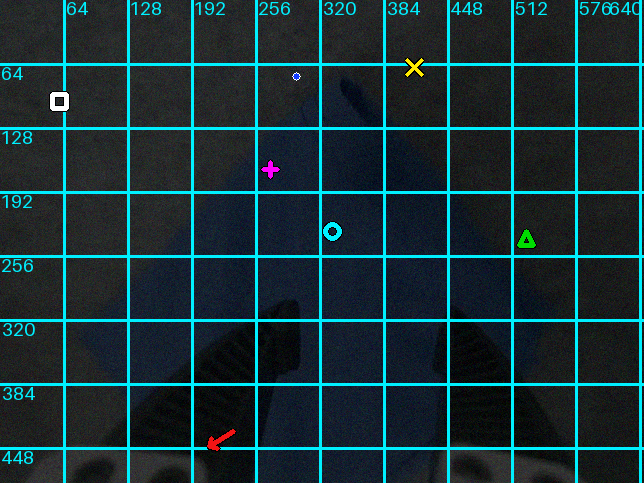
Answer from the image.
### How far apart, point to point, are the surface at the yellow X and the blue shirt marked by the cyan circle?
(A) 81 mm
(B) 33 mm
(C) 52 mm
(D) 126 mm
A

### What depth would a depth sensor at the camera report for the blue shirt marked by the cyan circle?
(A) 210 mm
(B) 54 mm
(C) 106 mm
A

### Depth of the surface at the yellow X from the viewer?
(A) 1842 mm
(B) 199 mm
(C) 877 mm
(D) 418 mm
B

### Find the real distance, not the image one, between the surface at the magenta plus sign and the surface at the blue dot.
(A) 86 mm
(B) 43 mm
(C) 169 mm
B

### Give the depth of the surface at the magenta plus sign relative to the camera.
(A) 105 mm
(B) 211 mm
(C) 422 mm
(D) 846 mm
B

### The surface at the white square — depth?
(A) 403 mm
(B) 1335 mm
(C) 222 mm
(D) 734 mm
C

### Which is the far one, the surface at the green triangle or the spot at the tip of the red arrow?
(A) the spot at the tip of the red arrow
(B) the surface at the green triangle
B

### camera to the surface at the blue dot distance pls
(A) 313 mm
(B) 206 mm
B

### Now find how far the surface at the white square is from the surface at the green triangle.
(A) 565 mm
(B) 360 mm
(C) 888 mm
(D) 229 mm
D

